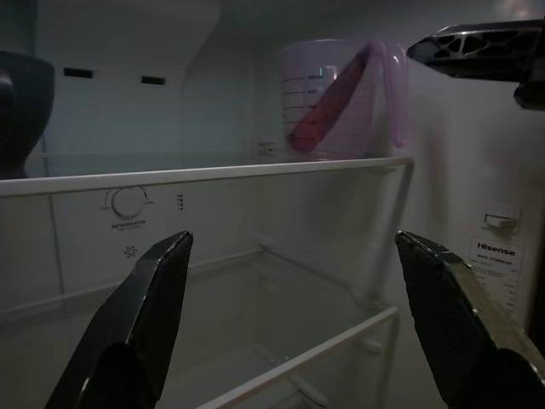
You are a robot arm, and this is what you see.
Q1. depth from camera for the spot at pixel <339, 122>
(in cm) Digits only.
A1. 33.2

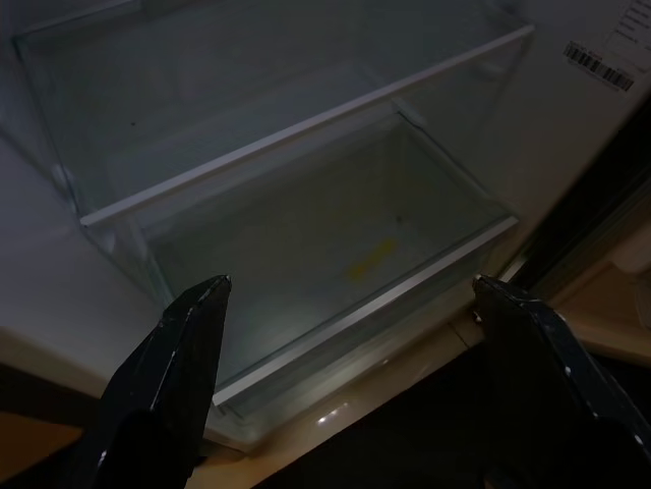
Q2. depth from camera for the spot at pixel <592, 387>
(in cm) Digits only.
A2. 6.8

